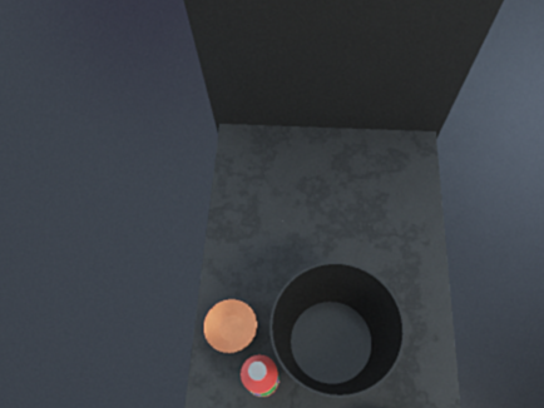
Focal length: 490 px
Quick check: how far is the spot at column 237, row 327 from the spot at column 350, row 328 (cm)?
23 cm
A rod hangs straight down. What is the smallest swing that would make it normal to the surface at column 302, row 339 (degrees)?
0°
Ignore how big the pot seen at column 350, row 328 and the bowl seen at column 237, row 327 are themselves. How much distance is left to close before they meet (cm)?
6 cm
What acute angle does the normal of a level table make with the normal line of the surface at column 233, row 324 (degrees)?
0°
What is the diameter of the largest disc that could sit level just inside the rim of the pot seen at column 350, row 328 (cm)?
23 cm
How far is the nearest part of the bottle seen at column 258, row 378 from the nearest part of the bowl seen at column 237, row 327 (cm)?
3 cm
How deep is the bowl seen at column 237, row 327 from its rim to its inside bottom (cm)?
3 cm
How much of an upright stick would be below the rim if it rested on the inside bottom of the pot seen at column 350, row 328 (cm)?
16 cm
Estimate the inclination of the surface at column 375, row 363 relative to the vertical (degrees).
15°
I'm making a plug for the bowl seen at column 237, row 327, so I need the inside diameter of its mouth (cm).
10 cm
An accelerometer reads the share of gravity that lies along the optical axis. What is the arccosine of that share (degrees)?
25°
